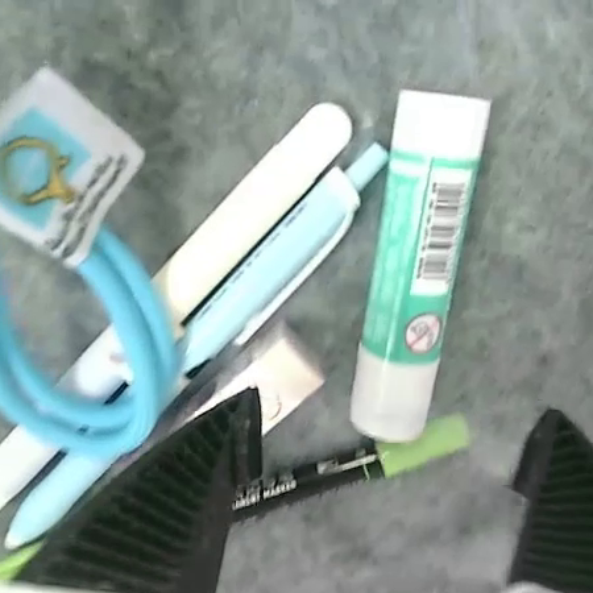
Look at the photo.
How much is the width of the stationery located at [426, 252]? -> ~2.0 cm.
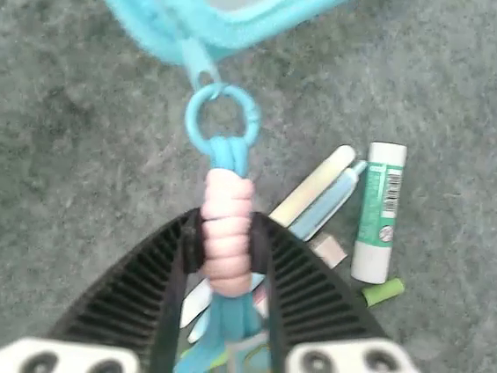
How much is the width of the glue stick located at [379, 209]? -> ~2.0 cm.
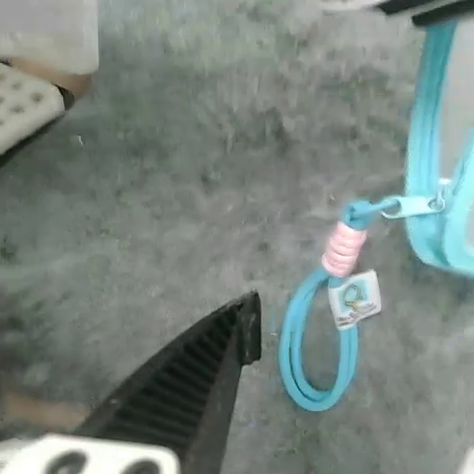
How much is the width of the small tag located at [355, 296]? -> ~3.1 cm.
